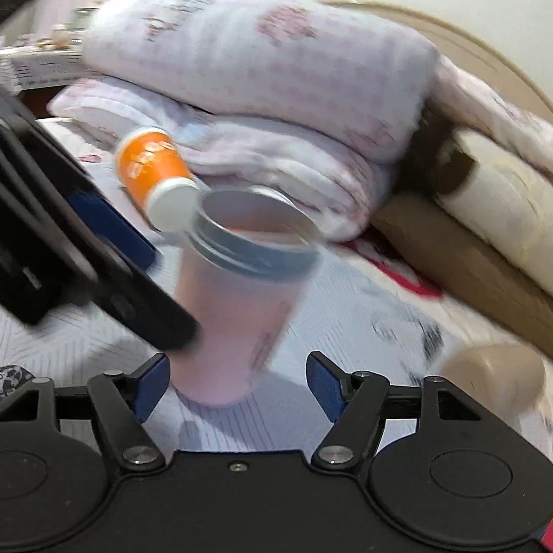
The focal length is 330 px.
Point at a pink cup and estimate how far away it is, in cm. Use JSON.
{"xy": [250, 254], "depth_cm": 12.3}
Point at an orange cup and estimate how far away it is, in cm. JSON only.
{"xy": [159, 182], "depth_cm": 31.1}
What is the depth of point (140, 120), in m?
0.48
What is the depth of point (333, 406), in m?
0.10
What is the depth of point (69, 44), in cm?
104.3
